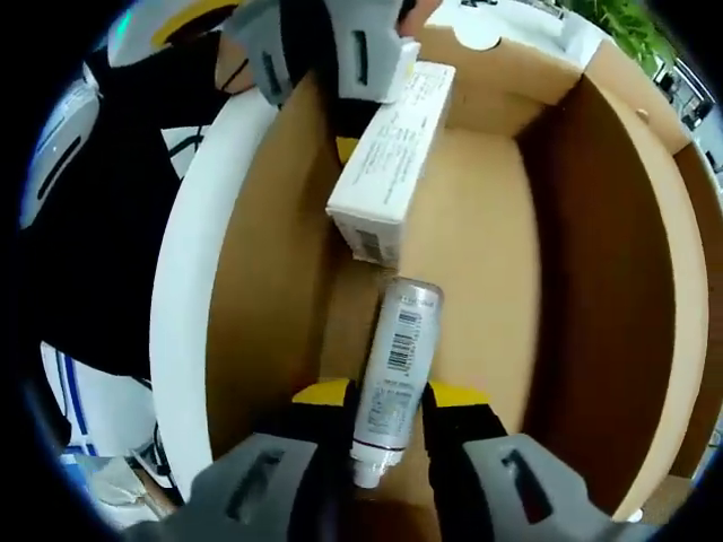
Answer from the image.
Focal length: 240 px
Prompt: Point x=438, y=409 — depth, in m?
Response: approximately 0.079 metres

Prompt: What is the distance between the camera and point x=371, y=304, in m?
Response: approximately 0.137 metres

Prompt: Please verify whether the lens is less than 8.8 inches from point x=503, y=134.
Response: yes

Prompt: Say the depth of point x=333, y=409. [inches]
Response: approximately 3.1 inches

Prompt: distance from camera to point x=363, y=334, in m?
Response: approximately 0.133 metres

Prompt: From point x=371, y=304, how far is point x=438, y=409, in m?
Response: approximately 0.072 metres

